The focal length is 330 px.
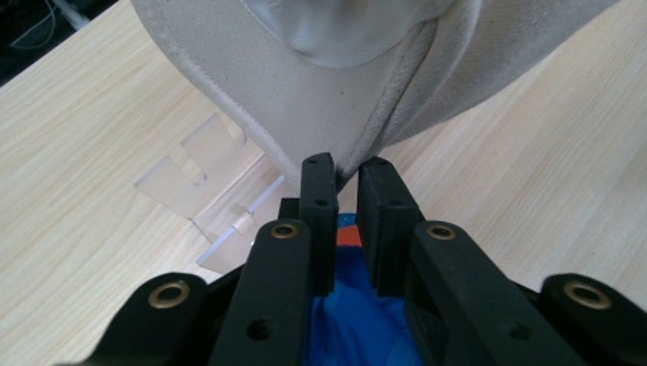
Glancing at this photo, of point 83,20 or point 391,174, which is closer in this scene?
point 391,174

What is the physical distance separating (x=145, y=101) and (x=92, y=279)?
16.2cm

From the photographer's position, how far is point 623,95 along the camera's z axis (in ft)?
0.792

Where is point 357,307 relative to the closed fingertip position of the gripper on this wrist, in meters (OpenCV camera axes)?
(0.009, 0.065, 0.067)

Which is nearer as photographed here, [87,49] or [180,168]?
[180,168]

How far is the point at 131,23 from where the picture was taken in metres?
0.360

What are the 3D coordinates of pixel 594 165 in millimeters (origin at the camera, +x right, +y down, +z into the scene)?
(184, -12, 224)

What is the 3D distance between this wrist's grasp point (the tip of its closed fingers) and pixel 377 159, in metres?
0.014

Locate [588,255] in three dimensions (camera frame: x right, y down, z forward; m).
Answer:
(0.163, 0.045, 0.203)

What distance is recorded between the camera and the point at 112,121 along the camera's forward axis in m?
0.304

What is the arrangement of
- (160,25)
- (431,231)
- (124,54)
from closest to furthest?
(431,231), (160,25), (124,54)

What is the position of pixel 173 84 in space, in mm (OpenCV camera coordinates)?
(-142, -94, 312)

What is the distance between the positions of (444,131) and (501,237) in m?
0.085

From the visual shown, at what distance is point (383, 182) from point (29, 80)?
1.398ft

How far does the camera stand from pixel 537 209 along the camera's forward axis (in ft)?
0.715

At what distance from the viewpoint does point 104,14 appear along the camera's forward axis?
374 millimetres

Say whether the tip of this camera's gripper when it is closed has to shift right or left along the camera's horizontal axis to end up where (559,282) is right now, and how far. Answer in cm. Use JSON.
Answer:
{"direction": "right", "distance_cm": 3.4}

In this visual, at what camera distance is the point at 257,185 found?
0.254m

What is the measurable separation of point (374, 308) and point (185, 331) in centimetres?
14.3

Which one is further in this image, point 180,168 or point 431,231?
point 180,168

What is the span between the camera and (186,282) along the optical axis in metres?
0.062

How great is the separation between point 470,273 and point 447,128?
208 mm

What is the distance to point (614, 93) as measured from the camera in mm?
243

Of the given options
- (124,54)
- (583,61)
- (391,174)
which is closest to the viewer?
(391,174)

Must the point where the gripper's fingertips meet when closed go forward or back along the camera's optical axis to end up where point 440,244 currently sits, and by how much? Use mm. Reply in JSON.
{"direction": "back", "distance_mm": 41}

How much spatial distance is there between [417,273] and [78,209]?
295 mm

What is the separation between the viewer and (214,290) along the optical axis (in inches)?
2.61
